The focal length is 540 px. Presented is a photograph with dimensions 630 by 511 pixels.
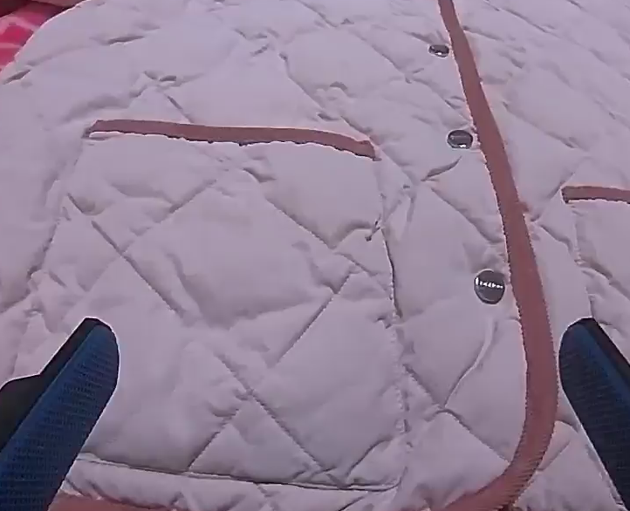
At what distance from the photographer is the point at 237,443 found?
7.06 inches

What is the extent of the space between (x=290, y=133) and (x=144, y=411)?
0.149 metres

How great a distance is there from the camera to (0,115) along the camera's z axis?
0.248m

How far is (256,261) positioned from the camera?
0.212m

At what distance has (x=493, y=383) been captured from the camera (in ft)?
0.645

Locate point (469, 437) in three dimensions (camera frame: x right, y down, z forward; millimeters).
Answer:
(56, 69, 187)

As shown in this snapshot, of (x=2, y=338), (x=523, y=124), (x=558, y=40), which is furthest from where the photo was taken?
(x=558, y=40)

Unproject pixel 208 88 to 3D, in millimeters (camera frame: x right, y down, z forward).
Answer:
(-60, -91, 284)

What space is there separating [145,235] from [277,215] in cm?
5.6

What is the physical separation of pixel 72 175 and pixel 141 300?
0.076 m

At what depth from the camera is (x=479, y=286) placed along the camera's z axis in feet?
0.733

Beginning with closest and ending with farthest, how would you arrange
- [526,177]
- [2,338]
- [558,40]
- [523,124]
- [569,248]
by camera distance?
[2,338] < [569,248] < [526,177] < [523,124] < [558,40]

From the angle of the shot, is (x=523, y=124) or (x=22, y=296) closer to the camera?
(x=22, y=296)

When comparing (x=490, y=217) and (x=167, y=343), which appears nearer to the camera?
(x=167, y=343)

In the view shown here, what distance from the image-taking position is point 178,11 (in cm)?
34.5

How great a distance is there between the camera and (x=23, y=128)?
0.798ft

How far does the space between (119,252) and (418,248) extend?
12.5 centimetres

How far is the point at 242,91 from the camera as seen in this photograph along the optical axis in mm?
286

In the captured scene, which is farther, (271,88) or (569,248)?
(271,88)

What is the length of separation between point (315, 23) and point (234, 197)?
0.191 m

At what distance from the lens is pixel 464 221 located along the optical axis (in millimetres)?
242

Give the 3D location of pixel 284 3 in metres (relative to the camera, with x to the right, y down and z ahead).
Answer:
(-0.024, -0.186, 0.370)

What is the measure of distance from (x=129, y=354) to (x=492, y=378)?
0.137m
